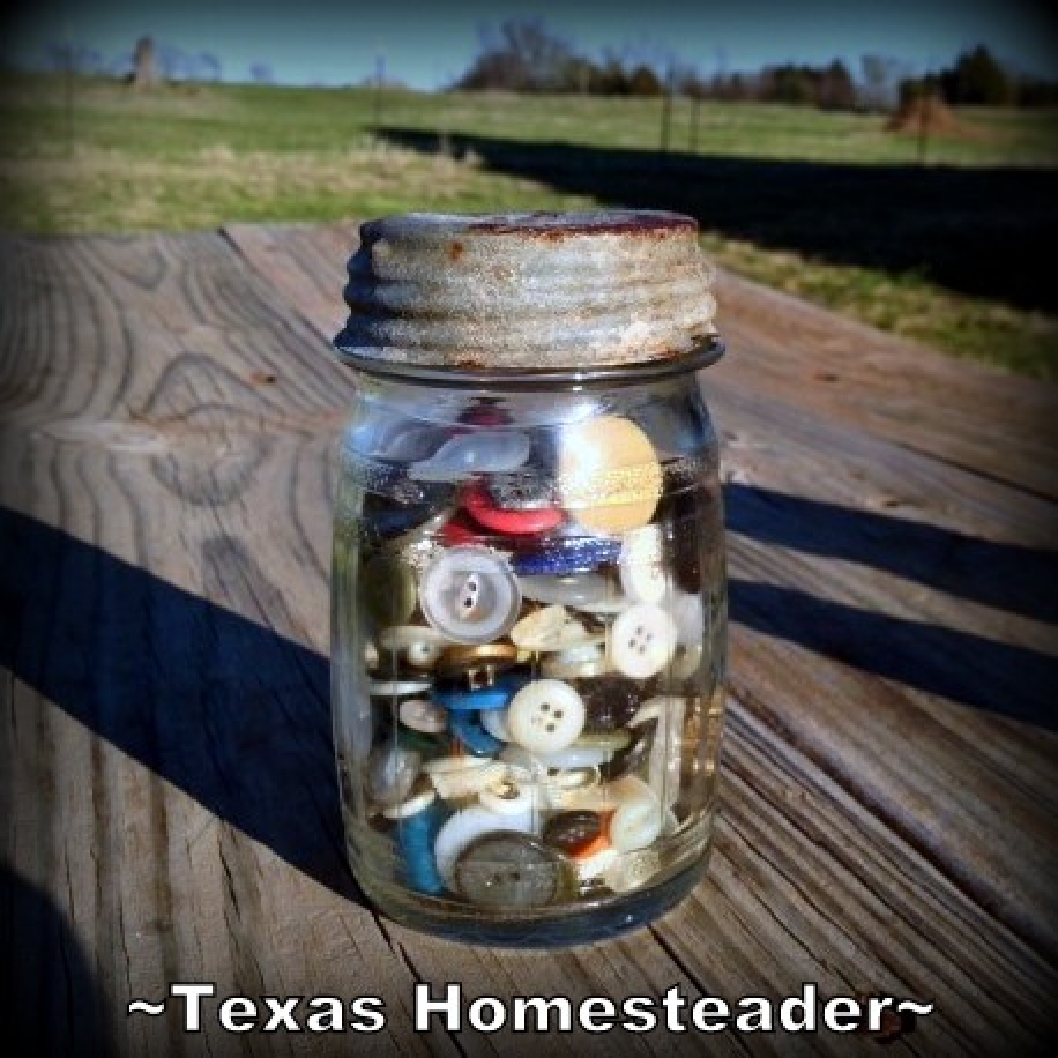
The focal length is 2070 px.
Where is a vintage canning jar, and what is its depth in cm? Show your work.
Position in the image: (527, 571)
Edge pixels: (527, 218), (527, 939)
Apparent size = 939 - 218 = 721 px
True size ≈ 13.9 cm
Depth = focal length · true size / apparent size = 2070 · 13.9 / 721 = 39.9 cm
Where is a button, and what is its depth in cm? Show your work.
Position in the image: (474, 456)
Edge pixels: (410, 470), (527, 442)
Apparent size = √((527 - 410)² + (470 - 442)²) = 120 px
True size ≈ 2.3 cm
Depth = focal length · true size / apparent size = 2070 · 2.3 / 120 = 39.7 cm
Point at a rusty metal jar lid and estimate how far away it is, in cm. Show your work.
Position in the image: (525, 294)
Edge pixels: (345, 299), (710, 285)
Apparent size = √((710 - 345)² + (299 - 285)²) = 365 px
True size ≈ 6.7 cm
Depth = focal length · true size / apparent size = 2070 · 6.7 / 365 = 38.0 cm
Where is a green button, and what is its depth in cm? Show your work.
Position in the image: (511, 872)
Edge pixels: (456, 865), (571, 878)
Apparent size = √((571 - 456)² + (878 - 865)²) = 116 px
True size ≈ 2.2 cm
Depth = focal length · true size / apparent size = 2070 · 2.2 / 116 = 39.3 cm
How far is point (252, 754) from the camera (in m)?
0.46
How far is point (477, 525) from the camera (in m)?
0.39
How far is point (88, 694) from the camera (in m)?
0.49
